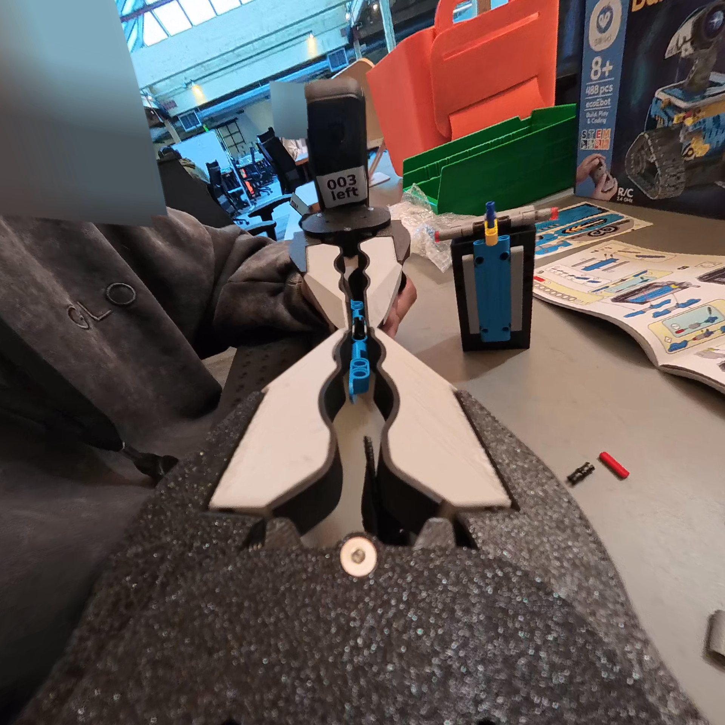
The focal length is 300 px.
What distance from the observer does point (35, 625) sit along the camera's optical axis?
5.97 inches

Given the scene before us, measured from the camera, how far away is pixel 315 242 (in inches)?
9.04

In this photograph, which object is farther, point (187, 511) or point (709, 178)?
point (709, 178)

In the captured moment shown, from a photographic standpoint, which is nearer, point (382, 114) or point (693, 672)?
point (693, 672)

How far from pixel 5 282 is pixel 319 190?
0.224 metres

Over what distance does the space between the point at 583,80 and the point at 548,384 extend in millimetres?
439

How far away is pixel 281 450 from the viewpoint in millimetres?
76

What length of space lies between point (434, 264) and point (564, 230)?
174 mm

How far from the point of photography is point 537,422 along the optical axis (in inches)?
8.37

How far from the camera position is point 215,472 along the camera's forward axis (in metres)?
0.070

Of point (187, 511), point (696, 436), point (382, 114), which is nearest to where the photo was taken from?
point (187, 511)

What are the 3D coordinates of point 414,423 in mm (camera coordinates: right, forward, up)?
(14, 83, -17)

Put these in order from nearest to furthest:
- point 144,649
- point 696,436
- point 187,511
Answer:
point 144,649 → point 187,511 → point 696,436

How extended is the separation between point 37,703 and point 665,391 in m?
0.294

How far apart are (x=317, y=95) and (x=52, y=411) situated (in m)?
0.268

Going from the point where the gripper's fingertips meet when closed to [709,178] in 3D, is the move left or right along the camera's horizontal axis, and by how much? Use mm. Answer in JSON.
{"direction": "right", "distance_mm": 362}

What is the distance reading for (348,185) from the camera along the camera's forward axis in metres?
0.251

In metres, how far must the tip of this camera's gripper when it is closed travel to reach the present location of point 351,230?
0.117

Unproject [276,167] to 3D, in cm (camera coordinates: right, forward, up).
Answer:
(-86.2, 305.3, 196.1)

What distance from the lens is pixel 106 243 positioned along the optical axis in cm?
27.9

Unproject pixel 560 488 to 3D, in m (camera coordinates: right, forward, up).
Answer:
(0.044, 0.067, -0.028)

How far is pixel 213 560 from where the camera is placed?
0.055 meters

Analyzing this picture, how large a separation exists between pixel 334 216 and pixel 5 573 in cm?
29.0

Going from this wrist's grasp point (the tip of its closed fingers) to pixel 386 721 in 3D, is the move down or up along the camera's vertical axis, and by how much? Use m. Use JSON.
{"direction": "down", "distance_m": 0.058}

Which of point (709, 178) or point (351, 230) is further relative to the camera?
point (709, 178)

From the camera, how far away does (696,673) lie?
0.378 ft

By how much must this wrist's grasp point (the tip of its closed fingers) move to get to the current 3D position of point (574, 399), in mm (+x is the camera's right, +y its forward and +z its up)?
(153, 65, -42)
